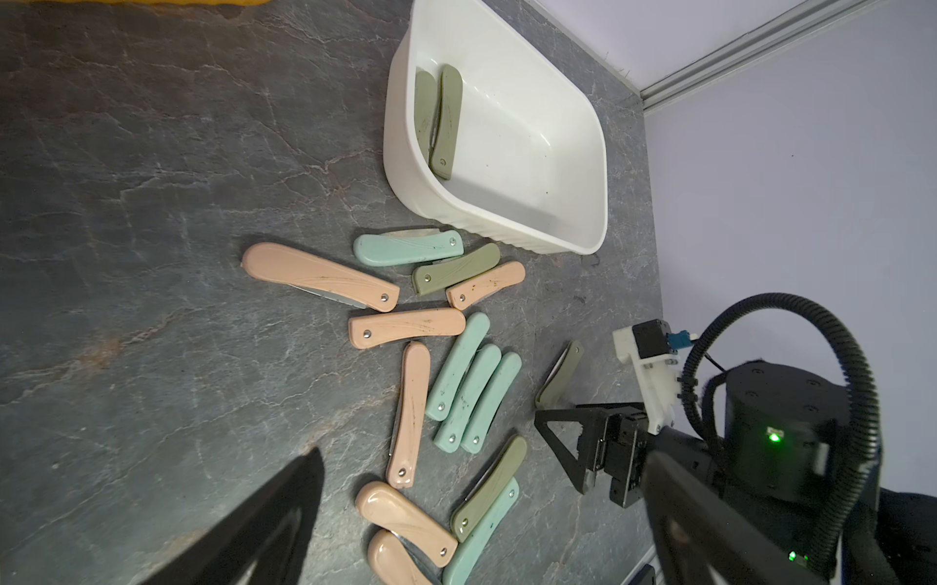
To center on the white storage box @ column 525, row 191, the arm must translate right.
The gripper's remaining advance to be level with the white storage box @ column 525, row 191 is 13 inches.
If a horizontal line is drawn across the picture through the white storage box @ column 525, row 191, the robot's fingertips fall below it.
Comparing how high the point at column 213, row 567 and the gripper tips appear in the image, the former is lower.
